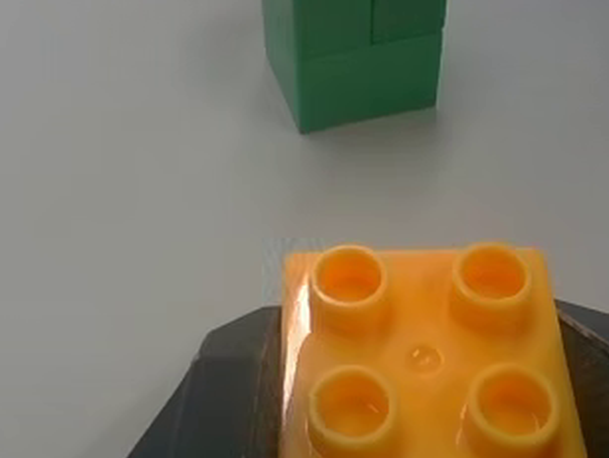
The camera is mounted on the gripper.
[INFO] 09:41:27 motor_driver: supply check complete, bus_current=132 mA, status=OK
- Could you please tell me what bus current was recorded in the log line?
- The recorded bus current was 132 mA.
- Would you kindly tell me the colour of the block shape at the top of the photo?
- Green
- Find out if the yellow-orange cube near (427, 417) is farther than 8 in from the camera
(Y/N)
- N.
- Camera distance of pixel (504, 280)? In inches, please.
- 3.5 in.
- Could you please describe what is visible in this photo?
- A yellow-orange toy building block with four round hollow studs sits between dark gripper fingers at the bottom of the view. Beyond it, a green block shape made of joined pieces stands on a plain grey surface.
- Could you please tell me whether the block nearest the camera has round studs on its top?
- Yes, it has round studs on its top.
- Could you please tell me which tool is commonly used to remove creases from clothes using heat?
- A clothes iron
